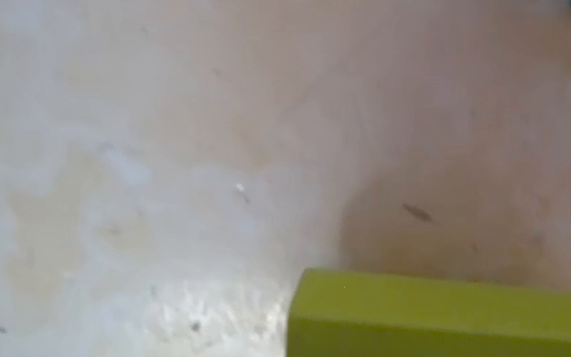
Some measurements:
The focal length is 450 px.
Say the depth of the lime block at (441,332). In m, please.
about 0.078 m
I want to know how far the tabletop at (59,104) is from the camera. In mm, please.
about 111 mm
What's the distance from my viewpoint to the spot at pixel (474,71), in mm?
about 88 mm
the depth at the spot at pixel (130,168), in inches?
about 4.4 in
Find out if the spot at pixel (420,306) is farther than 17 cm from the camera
no
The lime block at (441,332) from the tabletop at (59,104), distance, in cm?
about 8.9 cm
